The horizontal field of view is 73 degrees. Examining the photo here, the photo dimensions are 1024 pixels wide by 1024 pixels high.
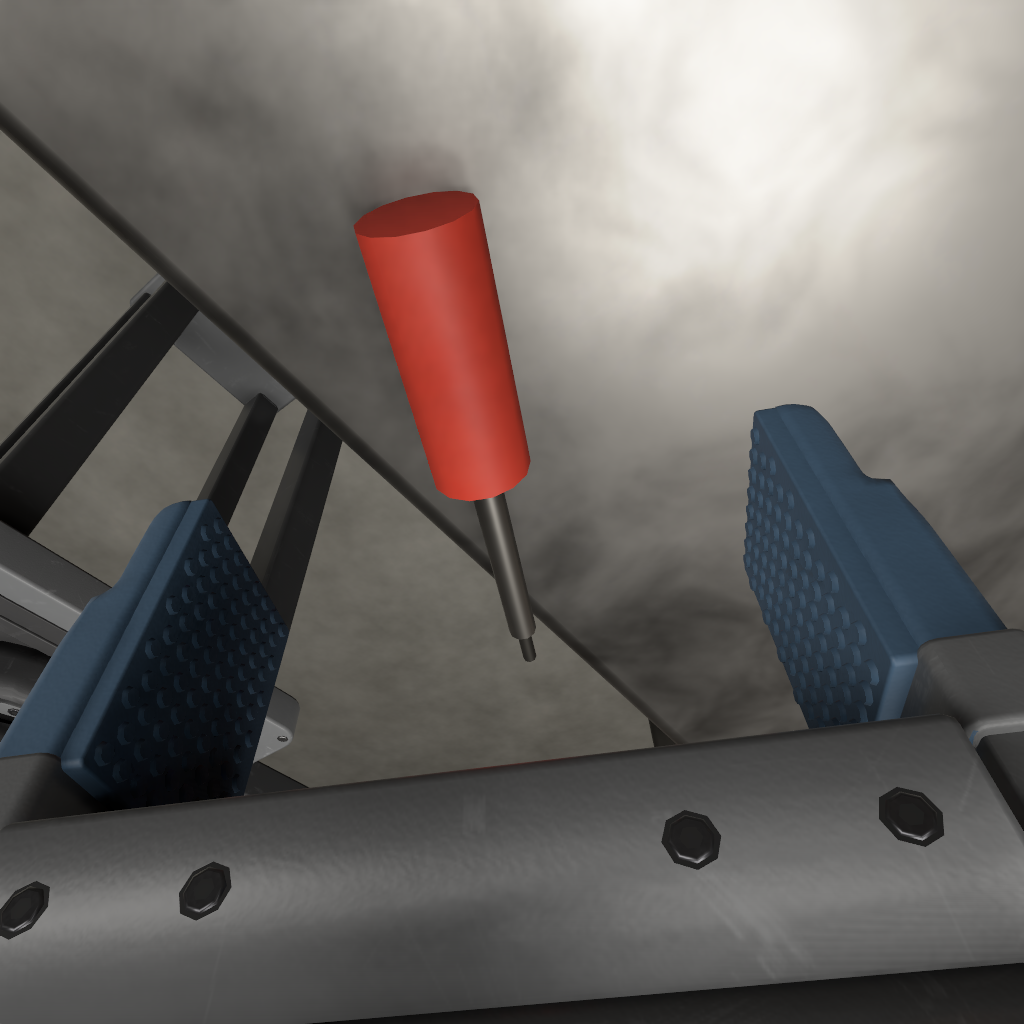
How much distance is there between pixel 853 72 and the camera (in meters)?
0.19

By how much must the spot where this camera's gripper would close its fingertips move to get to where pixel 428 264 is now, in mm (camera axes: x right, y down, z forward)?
(-19, -70, 53)

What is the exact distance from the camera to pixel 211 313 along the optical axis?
229mm

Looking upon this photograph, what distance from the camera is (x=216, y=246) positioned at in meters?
0.21

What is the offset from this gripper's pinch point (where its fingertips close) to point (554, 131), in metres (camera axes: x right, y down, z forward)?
(0.016, -0.112, 0.065)

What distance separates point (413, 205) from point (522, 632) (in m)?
0.18

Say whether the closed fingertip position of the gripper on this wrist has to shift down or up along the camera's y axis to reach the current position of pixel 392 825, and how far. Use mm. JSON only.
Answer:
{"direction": "down", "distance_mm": 25}

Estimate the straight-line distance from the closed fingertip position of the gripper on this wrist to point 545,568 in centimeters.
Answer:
17.9

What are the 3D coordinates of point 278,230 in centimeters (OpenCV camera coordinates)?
(-7.1, -8.6, 21.1)

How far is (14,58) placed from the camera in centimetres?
18.1

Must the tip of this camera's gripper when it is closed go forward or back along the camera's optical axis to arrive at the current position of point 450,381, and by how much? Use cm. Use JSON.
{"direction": "forward", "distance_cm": 7.5}

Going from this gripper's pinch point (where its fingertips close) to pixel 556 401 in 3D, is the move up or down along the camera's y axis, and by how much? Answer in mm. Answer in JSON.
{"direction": "up", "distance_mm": 45}

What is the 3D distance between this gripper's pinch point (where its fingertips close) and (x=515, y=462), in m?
0.10

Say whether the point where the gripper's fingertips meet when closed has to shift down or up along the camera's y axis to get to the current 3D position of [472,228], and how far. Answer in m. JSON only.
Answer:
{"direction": "up", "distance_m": 0.081}

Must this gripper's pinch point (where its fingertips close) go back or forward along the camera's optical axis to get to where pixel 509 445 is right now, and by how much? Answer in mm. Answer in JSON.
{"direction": "forward", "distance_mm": 98}

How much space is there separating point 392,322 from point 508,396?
43 mm

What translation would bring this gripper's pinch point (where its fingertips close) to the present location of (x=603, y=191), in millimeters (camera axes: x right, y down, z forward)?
(31, -100, 75)

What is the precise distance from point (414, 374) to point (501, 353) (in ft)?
0.09

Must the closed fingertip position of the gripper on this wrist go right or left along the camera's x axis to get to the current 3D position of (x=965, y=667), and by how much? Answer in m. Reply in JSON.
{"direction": "right", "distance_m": 0.050}

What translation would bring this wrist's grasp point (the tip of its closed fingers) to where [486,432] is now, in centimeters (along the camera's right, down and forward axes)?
(-0.5, -2.9, 8.9)
